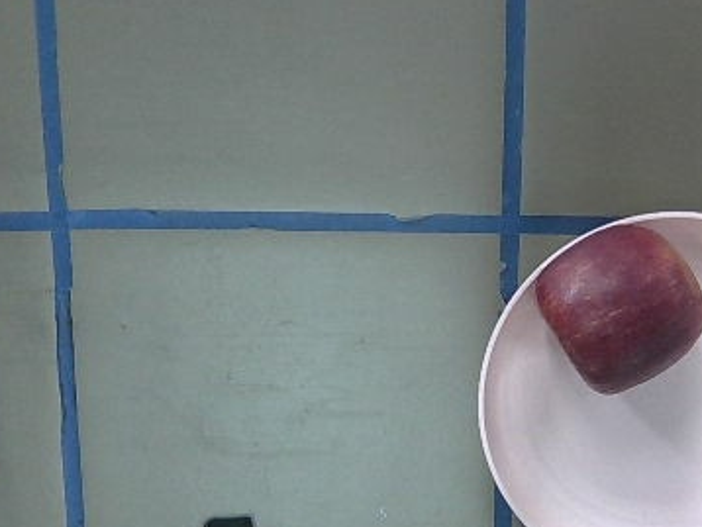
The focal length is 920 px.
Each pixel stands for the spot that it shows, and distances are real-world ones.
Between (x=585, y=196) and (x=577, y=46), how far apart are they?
76 millimetres

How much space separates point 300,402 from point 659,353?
0.651 feet

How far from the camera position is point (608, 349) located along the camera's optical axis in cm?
39.9

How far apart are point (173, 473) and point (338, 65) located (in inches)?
9.40

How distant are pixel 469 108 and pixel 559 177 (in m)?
0.058

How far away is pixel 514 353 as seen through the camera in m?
0.467

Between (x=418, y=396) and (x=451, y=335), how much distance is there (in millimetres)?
38

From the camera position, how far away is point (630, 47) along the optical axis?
0.458 metres

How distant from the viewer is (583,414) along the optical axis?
0.475m

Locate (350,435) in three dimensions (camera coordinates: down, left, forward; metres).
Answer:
(0.094, 0.000, 0.502)

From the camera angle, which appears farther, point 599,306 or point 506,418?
point 506,418

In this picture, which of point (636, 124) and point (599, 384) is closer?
point (599, 384)

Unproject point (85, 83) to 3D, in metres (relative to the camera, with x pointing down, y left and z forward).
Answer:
(-0.092, 0.135, 0.499)

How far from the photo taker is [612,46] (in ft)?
1.508

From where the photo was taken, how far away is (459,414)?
492 millimetres

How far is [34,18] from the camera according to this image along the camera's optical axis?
1.635 ft

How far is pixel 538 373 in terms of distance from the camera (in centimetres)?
47.2

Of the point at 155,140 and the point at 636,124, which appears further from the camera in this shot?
the point at 155,140

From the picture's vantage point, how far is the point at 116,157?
1.645 ft

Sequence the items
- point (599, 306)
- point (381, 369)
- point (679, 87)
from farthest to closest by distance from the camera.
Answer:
1. point (381, 369)
2. point (679, 87)
3. point (599, 306)

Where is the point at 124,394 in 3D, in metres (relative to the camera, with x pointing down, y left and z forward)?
(0.072, 0.122, 0.516)

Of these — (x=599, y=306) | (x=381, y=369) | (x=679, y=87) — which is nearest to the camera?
(x=599, y=306)
